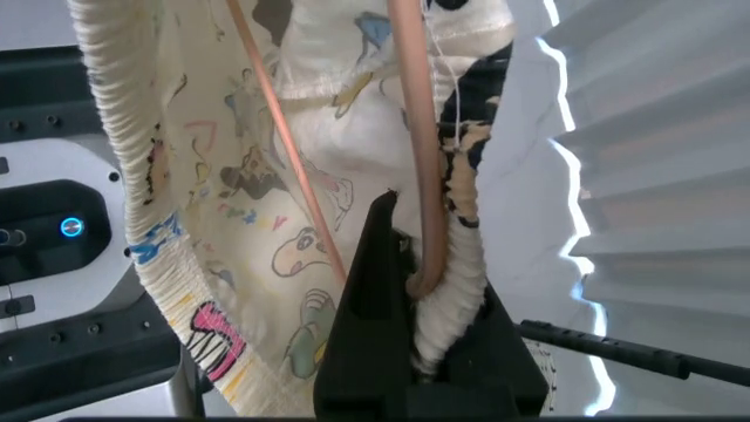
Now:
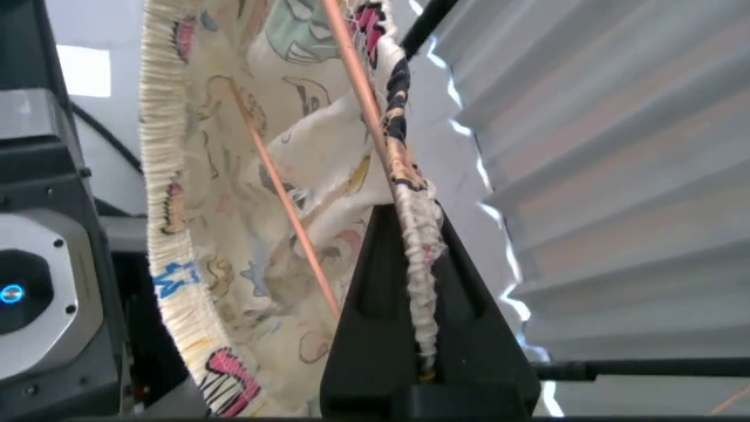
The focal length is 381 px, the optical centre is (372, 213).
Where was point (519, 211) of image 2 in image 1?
[598, 156]
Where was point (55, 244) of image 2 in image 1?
[110, 177]
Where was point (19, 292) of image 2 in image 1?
[79, 226]
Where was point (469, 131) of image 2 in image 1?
[558, 54]
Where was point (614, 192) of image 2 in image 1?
[729, 148]
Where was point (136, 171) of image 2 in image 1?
hidden
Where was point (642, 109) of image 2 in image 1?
out of view
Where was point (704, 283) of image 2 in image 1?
out of view
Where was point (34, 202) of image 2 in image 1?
[87, 126]
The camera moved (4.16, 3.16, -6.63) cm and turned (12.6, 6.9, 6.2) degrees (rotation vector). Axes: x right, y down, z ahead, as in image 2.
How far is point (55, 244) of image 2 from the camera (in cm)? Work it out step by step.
Same point in image 1: (110, 177)
Lens distortion: small
With the camera's turn undone = (110, 177) rotated by (-12.6, -6.9, -6.2) degrees = (34, 296)
Parallax in y = 296 − 244 = 52 px
Pixels from centre = 296 − 213 = 83 px
Depth = (focal length × move down − pixels from centre × move ahead) ÷ parallax = (381 × 3.16 − 83 × (-6.63)) ÷ 52 = (1203.96 − (-550.29)) ÷ 52 = 1754.25 ÷ 52 = 33.7 cm
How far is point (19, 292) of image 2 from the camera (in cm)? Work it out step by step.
Same point in image 1: (79, 226)
Lens distortion: small
With the camera's turn undone = (79, 226) rotated by (-12.6, -6.9, -6.2) degrees = (-9, 359)
Parallax in y = 359 − 292 = 67 px
Pixels from centre = 359 − 213 = 146 px
Depth = (focal length × move down − pixels from centre × move ahead) ÷ parallax = (381 × 3.16 − 146 × (-6.63)) ÷ 67 = (1203.96 − (-967.98)) ÷ 67 = 2171.94 ÷ 67 = 32.4 cm
